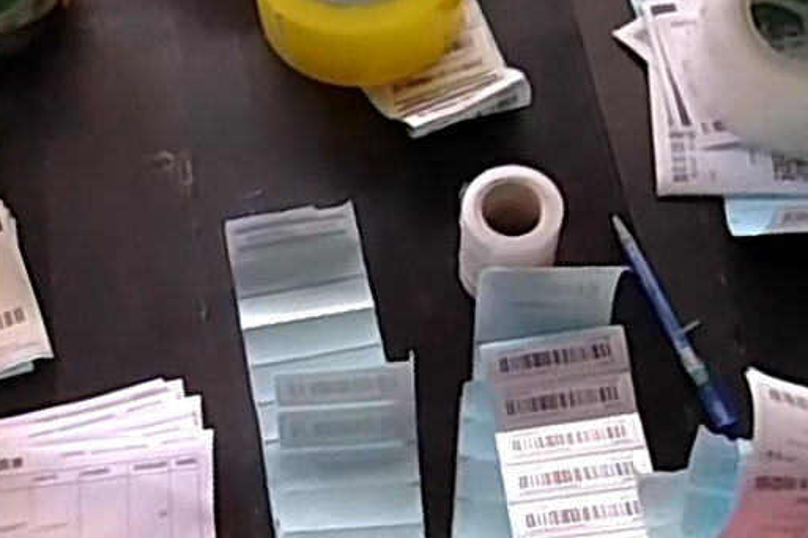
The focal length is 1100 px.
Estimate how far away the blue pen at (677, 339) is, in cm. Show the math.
Edges: (609, 217), (736, 439)
Physical size parallel to the image plane: about 13.7 cm
Size in pixels = sqrt((736 - 609)^2 + (439 - 217)^2) = 256 px
Depth = focal length * physical size / size in pixels = 1100 * 13.7 / 256 = 58.9 cm
